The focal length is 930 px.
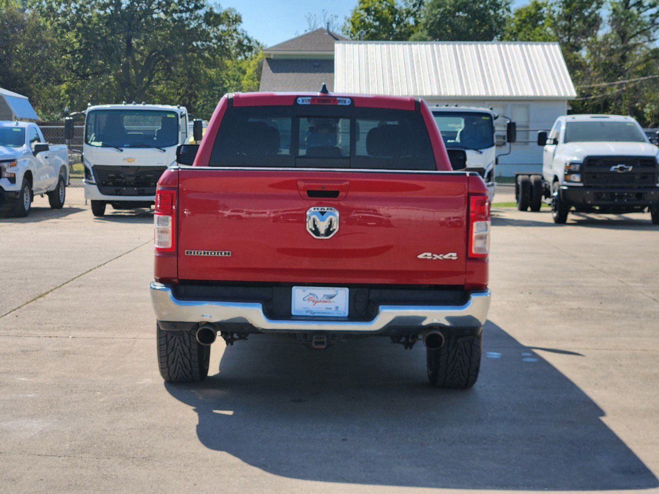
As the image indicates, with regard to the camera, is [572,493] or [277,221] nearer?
[572,493]

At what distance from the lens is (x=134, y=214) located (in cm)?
2053

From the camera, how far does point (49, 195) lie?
69.6ft

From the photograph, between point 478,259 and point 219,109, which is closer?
point 478,259

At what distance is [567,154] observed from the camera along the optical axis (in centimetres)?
1872

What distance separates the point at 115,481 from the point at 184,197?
175 cm

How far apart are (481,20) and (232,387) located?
5980cm

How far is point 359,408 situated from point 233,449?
1.11 meters

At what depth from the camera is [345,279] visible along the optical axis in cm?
553

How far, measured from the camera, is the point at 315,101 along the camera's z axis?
6.58 m

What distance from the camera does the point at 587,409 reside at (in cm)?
588

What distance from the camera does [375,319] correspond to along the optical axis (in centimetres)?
546

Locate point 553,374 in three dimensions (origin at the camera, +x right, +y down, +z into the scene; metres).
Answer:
(1.65, 0.94, 6.82)

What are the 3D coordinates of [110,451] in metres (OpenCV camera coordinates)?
(-1.16, 1.08, 4.91)

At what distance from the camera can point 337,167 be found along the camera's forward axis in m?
6.61

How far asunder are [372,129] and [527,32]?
60698 millimetres

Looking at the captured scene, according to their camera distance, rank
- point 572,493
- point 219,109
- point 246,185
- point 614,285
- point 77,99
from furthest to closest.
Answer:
1. point 77,99
2. point 614,285
3. point 219,109
4. point 246,185
5. point 572,493

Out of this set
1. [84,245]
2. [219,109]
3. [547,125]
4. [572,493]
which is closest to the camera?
[572,493]

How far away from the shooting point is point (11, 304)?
918cm

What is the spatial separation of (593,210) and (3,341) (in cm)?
1458

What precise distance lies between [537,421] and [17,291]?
632cm

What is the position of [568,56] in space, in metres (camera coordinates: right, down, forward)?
(14.12, -11.28, 54.78)

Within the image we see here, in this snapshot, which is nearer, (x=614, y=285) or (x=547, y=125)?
(x=614, y=285)
